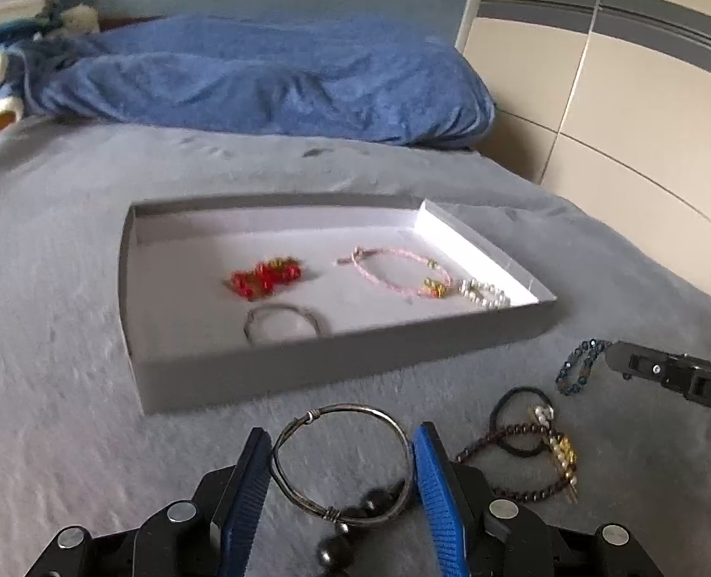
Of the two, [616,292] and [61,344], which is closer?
[61,344]

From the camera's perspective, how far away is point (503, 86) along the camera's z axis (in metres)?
1.643

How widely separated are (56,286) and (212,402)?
0.166 metres

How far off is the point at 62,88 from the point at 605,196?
1.735m

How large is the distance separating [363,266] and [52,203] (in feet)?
1.161

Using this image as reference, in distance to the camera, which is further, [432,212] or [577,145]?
[577,145]

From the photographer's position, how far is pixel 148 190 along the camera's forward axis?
40.0cm

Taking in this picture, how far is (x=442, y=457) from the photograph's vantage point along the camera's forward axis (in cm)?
9.5

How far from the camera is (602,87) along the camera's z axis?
1.168 metres

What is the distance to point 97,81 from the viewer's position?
2.225 feet

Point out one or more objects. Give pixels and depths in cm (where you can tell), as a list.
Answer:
- grey tray [320, 360]: 18.6 cm
- silver bangle [342, 462]
- metal ring [282, 323]
- pink bracelet [399, 271]

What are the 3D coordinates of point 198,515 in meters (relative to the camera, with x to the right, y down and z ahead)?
(-0.033, 0.047, 0.067)

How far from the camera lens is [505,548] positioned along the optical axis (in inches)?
2.33

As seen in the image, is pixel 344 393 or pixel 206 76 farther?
pixel 206 76

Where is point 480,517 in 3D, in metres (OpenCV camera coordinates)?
(0.028, 0.049, 0.071)

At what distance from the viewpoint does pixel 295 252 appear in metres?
0.321

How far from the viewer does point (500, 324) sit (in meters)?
0.251

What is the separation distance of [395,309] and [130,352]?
185 mm
